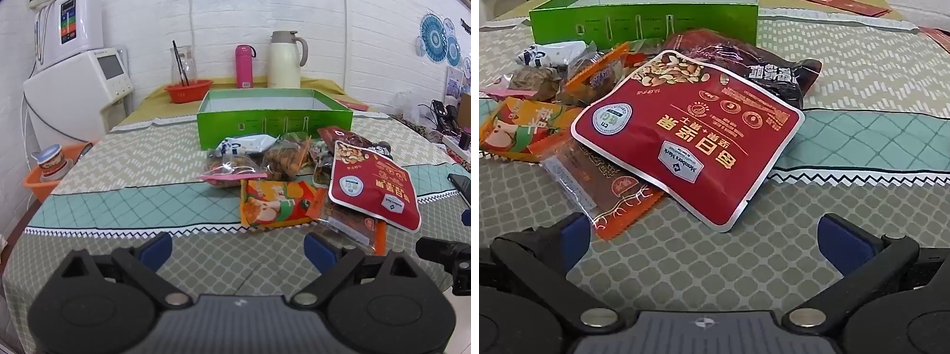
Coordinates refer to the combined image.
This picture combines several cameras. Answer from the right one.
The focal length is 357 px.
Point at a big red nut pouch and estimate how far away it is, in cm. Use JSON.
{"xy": [695, 132], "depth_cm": 22.3}
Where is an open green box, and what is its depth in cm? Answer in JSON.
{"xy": [647, 17], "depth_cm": 37.0}
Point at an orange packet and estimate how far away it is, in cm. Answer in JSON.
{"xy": [524, 127], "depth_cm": 24.6}
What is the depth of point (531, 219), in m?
0.201
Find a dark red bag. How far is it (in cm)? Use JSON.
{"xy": [752, 61], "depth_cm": 30.6}
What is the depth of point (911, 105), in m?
0.310
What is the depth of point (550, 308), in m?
0.058
